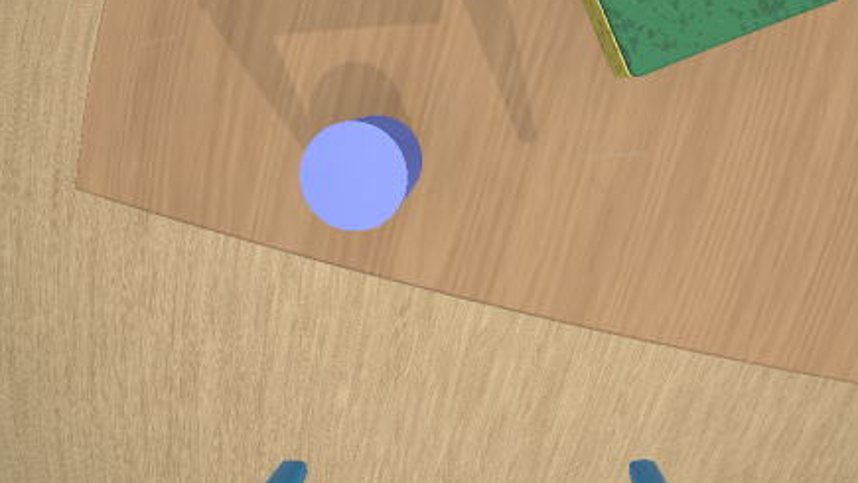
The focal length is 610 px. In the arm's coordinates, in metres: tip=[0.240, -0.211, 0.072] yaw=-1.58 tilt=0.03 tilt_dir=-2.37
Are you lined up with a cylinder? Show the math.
Cylinder: at (359, 172)
Going straight down, the gripper lands at: (476, 283)
Error right in the picture ≈ -0.035 m
Error up in the picture ≈ 0.053 m
Picture right, in the arm's axes = (cos(yaw), sin(yaw)) = (cos(-1.58), sin(-1.58)) = (-0.009, -1.000)
Picture up, in the arm's axes = (-sin(yaw), cos(yaw)) = (1.000, -0.009)
Move = error right · picture right + error up · picture up = -0.035 · (-0.009, -1.000) + 0.053 · (1.000, -0.009) = (0.053, 0.035) m
Target = tip + move = (0.240, -0.211) + (0.053, 0.035) = (0.293, -0.176) m
Length of the move = √(0.053² + 0.035²) = 0.064 m
Lined up (within 0.02 m)? 0.064 ≥ 0.02, so no
